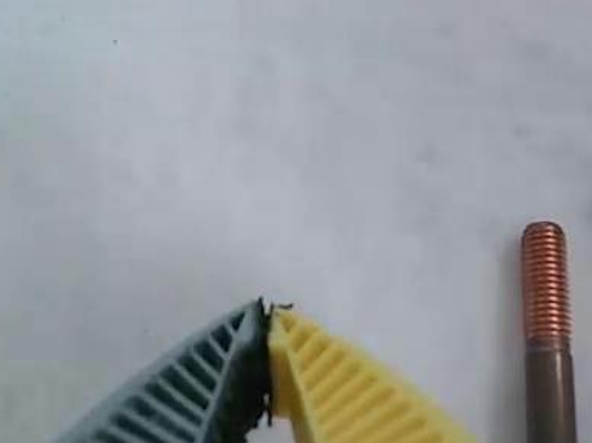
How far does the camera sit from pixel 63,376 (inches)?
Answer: approx. 7.6 inches
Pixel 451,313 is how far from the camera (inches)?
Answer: approx. 7.0 inches
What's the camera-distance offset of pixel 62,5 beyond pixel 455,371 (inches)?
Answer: approx. 2.7 inches
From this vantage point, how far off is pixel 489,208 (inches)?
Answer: approx. 7.3 inches
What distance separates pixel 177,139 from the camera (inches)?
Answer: approx. 8.4 inches
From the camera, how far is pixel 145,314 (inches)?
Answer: approx. 7.6 inches
